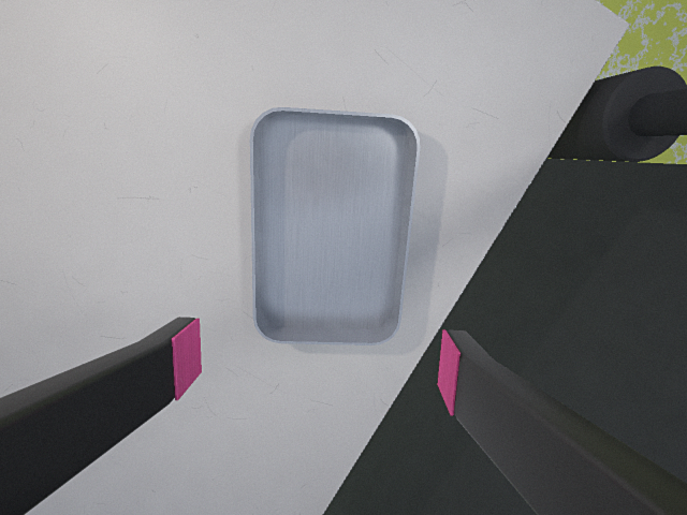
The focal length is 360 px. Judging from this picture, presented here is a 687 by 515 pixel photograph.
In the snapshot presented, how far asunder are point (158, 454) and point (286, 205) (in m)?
0.37

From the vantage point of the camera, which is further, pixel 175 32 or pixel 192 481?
pixel 192 481

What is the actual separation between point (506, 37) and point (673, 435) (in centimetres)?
52.9

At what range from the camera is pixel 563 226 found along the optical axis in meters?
0.81

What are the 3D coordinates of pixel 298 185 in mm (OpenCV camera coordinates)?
(-47, -76, 376)

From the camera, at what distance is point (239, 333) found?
42.5 centimetres

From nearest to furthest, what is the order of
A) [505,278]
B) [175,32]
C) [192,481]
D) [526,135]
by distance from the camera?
[175,32], [526,135], [192,481], [505,278]

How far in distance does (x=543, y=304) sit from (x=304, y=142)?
650mm

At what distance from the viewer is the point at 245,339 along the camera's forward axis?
0.43 m

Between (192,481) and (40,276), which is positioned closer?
(40,276)

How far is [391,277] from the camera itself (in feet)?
1.35

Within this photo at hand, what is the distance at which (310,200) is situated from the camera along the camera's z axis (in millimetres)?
381

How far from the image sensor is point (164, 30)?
33.2 centimetres

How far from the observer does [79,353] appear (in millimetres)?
421

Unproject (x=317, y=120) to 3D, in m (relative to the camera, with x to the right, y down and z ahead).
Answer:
(-0.026, -0.137, 0.359)

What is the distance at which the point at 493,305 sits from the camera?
36.22 inches

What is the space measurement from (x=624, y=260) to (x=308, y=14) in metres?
0.65

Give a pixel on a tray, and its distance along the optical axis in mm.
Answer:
(331, 224), 390 mm
